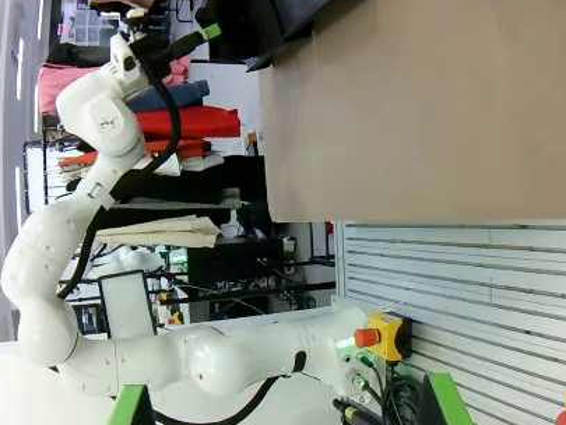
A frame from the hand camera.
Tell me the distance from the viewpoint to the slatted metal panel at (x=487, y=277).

~29.2 in.

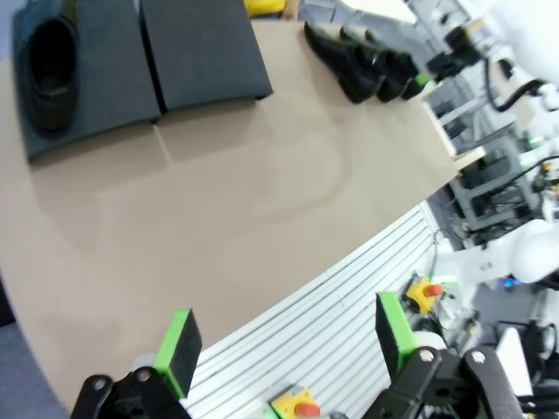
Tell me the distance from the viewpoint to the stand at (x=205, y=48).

~20.0 in.

